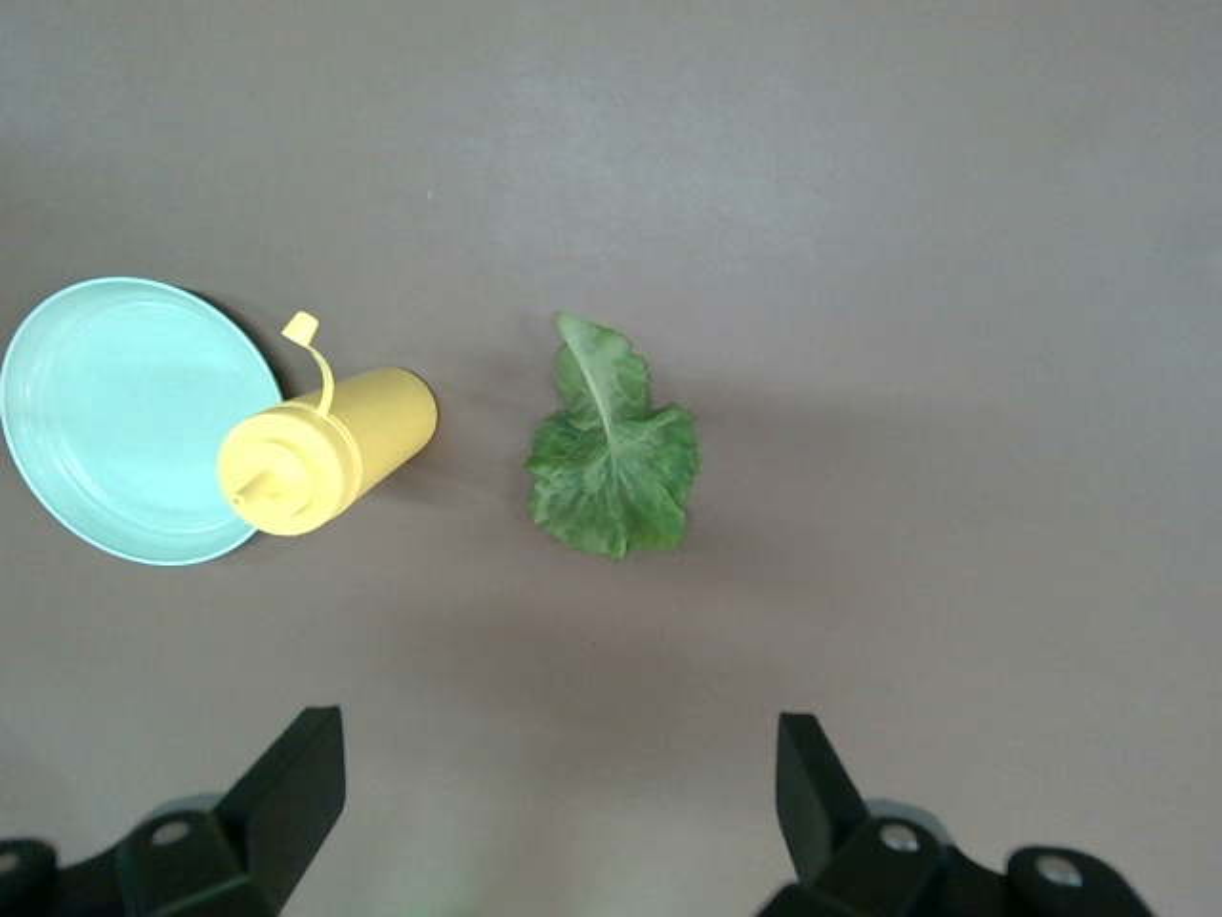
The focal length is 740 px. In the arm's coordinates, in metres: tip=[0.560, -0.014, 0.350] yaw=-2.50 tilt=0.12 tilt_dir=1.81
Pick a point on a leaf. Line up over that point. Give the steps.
Leaf: at (613, 463)
Where the gripper would land: (618, 436)
Offset right in the image ~ -0.004 m
Offset up in the image ~ -0.018 m
Image right, in the arm's axes = (cos(yaw), sin(yaw)) = (cos(-2.50), sin(-2.50)) = (-0.801, -0.598)
Image up, in the arm's axes = (-sin(yaw), cos(yaw)) = (0.598, -0.801)
Move = offset right * image right + offset up * image up = -0.004 * (-0.801, -0.598) + (-0.018) * (0.598, -0.801) = (-0.008, 0.017) m
Goal = tip + move = (0.560, -0.014) + (-0.008, 0.017) = (0.552, 0.003) m
Length of the move = sqrt((-0.008)**2 + 0.017**2) = 0.019 m
Lined up before moving (within 0.02 m)? 0.019 < 0.02, so yes
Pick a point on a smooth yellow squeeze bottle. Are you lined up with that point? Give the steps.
Smooth yellow squeeze bottle: at (308, 457)
Where the gripper would land: (618, 436)
Offset right in the image ~ -0.142 m
Offset up in the image ~ 0.020 m, ignoring height (the point only appears below the landing spot because of the viewpoint)
Image right, in the arm's axes = (cos(yaw), sin(yaw)) = (cos(-2.50), sin(-2.50)) = (-0.801, -0.598)
Image up, in the arm's axes = (-sin(yaw), cos(yaw)) = (0.598, -0.801)
Move = offset right * image right + offset up * image up = -0.142 * (-0.801, -0.598) + 0.020 * (0.598, -0.801) = (0.126, 0.069) m
Goal = tip + move = (0.560, -0.014) + (0.126, 0.069) = (0.686, 0.055) m
Length of the move = sqrt(0.126**2 + 0.069**2) = 0.144 m
Lined up (within 0.02 m)? 0.144 >= 0.02, so no
